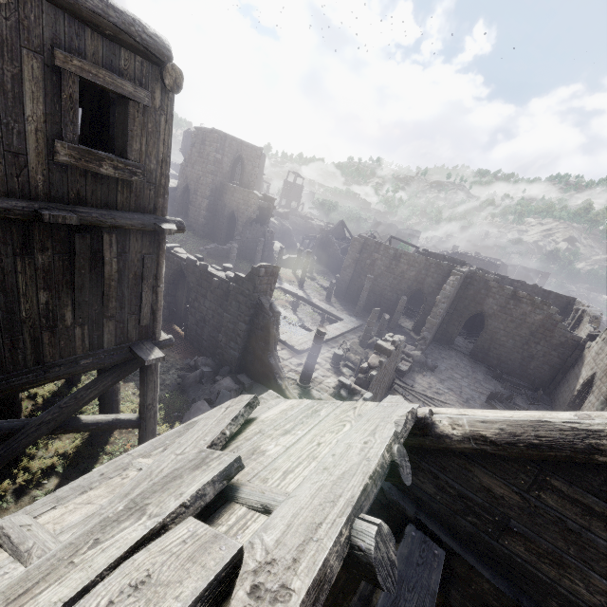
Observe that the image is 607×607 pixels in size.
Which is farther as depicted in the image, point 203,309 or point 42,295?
point 203,309

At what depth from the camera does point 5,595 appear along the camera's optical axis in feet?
4.58

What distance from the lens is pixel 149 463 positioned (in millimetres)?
2824

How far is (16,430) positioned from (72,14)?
6621 millimetres

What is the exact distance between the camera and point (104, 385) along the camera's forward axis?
6.43 m

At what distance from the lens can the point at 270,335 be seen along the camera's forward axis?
12477 millimetres

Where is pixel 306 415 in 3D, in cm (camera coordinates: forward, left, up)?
(345, -4, -128)

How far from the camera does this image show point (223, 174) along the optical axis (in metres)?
31.6

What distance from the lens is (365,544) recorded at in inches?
60.1

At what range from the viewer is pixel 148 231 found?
5.97 m

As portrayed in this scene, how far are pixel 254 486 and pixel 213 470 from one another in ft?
1.03

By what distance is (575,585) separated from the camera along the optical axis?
8.72 feet

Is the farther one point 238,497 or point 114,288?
point 114,288

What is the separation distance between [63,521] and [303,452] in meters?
1.80

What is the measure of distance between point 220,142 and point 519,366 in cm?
3347

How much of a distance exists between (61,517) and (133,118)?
18.0ft

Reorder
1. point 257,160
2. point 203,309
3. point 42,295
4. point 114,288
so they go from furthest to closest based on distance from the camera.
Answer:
point 257,160 > point 203,309 > point 114,288 > point 42,295

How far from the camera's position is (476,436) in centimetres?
285

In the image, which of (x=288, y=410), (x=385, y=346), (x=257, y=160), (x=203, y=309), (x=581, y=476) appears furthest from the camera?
(x=257, y=160)

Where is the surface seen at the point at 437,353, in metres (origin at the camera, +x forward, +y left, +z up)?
(25.06, -11.08, -4.11)

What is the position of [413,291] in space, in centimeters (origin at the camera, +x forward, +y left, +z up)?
(2822, -1019, 110)

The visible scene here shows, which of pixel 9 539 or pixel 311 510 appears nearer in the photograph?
pixel 311 510

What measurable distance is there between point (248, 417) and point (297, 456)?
4.48 feet
